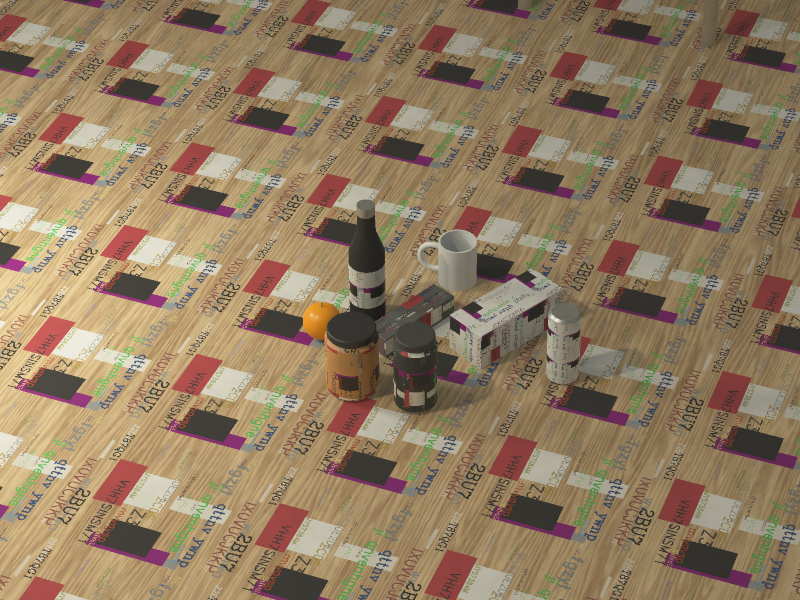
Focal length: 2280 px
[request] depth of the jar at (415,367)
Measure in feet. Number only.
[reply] 11.7
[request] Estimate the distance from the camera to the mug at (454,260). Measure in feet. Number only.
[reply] 12.5
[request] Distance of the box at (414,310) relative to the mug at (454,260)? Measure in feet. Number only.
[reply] 0.4
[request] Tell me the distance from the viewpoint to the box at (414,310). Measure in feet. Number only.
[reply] 12.4
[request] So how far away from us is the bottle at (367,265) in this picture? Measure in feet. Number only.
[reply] 12.2
